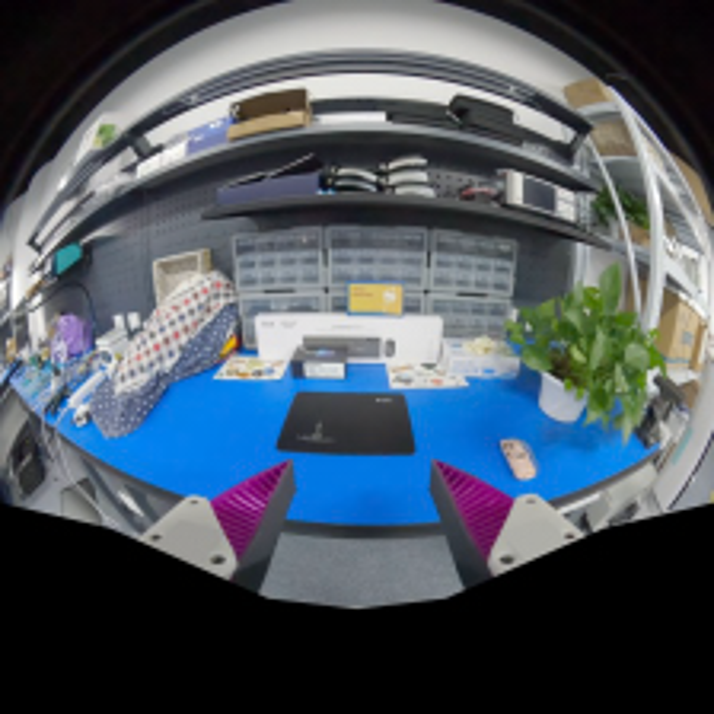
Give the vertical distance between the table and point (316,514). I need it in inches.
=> 0.0
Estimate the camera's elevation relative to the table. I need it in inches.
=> 14.5
